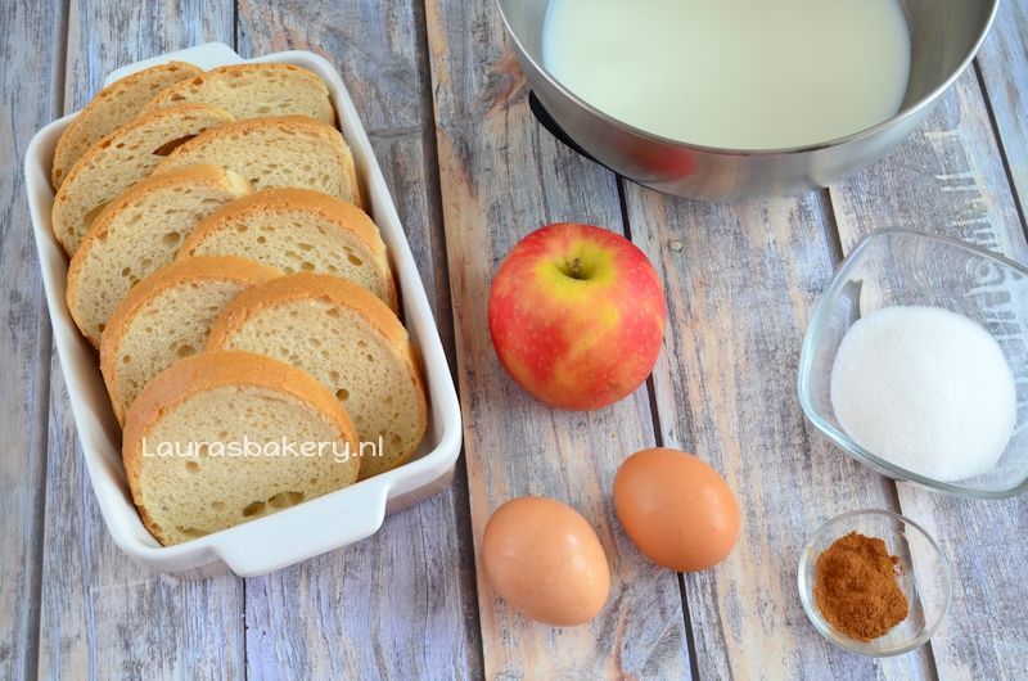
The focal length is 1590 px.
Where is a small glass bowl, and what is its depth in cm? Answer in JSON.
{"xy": [911, 580], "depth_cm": 67.6}
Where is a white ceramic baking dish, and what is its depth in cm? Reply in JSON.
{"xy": [314, 513], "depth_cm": 61.1}
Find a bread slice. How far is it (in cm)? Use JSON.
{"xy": [228, 424], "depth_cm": 63.1}
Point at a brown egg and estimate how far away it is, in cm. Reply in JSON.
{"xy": [546, 560], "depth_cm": 63.6}
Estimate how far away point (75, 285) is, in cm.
65.9
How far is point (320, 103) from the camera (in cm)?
71.0
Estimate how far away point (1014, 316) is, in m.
0.72
